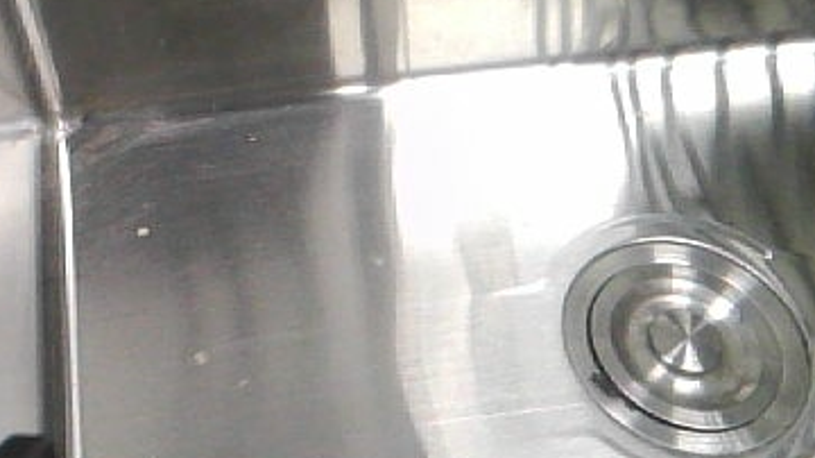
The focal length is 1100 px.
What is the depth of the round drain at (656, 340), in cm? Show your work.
True size: about 11.2 cm
Edges: (567, 344), (809, 335)
Apparent size = sqrt((809 - 567)^2 + (344 - 335)^2) = 242 px
Distance from the camera = focal length * true size / apparent size = 1100 * 11.2 / 242 = 50.9 cm
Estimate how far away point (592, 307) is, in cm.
51.3
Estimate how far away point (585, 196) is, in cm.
54.6
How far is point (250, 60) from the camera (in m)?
0.54
